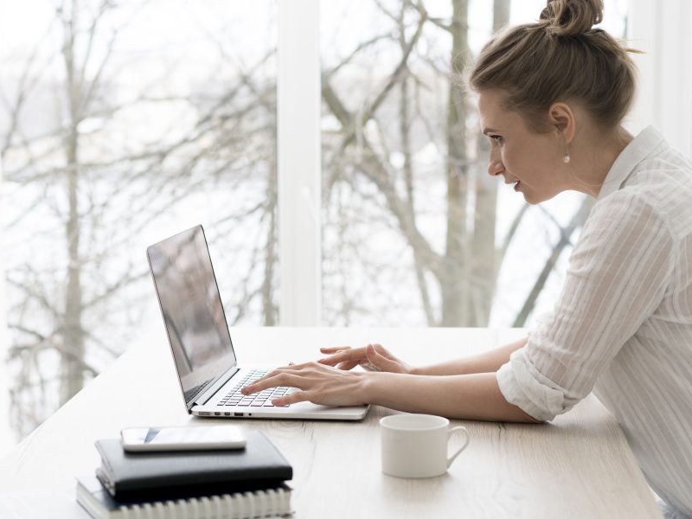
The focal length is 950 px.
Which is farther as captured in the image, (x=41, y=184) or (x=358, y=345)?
(x=41, y=184)

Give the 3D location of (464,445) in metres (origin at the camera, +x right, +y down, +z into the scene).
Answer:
(0.15, 0.23, 1.17)

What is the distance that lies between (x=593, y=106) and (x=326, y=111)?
157cm

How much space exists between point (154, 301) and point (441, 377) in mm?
1832

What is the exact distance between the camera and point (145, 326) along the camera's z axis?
309 cm

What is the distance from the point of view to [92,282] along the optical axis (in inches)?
121

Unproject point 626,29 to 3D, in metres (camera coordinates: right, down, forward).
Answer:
(0.84, -0.69, 2.84)

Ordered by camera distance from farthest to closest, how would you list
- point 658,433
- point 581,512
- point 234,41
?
point 234,41 → point 658,433 → point 581,512

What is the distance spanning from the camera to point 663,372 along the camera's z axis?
1.35 metres

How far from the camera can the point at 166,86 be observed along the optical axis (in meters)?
2.96

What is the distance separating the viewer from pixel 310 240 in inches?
116

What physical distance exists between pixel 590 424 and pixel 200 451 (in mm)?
623

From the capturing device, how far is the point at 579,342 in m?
1.31

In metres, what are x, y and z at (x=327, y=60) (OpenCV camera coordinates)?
(-0.06, -0.61, 2.91)

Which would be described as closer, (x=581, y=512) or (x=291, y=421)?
(x=581, y=512)

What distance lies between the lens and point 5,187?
9.92 ft

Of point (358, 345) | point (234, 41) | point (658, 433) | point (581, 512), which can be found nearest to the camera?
point (581, 512)

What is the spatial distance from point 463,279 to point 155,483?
2070 millimetres

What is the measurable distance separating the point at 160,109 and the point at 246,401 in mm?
1712

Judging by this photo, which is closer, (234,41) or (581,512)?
(581,512)

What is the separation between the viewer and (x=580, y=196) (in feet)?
9.37

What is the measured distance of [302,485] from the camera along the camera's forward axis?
1.12 meters

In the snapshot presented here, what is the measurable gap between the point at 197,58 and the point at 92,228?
0.64m
